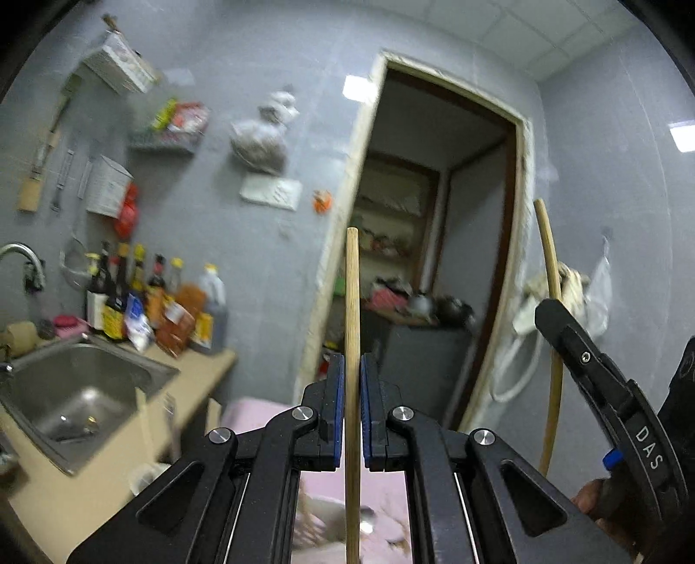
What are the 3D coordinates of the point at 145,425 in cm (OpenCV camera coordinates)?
(-33.9, 22.1, 30.6)

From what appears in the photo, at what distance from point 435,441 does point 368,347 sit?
1.385 metres

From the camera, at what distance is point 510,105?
0.822 meters

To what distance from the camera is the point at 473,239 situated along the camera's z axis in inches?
59.14

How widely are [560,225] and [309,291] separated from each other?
3.284 ft

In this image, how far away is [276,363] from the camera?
79.6 cm

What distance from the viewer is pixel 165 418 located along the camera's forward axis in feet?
1.139

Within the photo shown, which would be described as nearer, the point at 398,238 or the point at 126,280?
the point at 126,280

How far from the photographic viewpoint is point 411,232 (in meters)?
2.193

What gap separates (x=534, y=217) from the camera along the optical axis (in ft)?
2.861

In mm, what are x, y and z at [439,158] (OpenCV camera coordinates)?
(773, -1145, 1974)

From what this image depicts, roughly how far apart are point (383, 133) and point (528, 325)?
6.058 feet

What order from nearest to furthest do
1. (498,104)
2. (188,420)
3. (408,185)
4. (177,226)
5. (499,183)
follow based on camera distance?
(188,420) → (177,226) → (498,104) → (499,183) → (408,185)

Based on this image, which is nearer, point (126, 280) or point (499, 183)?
point (126, 280)

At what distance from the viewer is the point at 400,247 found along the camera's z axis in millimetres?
2164

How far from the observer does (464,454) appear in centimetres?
6.3

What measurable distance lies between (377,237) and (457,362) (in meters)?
1.223

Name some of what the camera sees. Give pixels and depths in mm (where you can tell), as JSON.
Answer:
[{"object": "open doorway", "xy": [435, 260], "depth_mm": 2004}, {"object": "steel sink", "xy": [74, 391]}, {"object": "pale wooden chopstick", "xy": [352, 295], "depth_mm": 145}, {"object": "pink cloth", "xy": [256, 417], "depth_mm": 447}]
